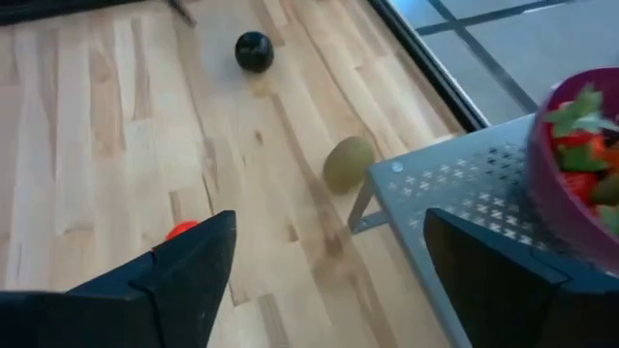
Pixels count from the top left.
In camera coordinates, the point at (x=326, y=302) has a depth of 0.331 m.
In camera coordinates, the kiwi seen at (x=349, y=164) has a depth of 0.363 m.
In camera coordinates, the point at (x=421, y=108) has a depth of 0.462 m.
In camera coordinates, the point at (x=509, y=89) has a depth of 1.654 m.
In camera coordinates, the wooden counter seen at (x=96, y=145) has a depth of 0.416 m.
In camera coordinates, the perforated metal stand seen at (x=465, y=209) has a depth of 0.238 m.
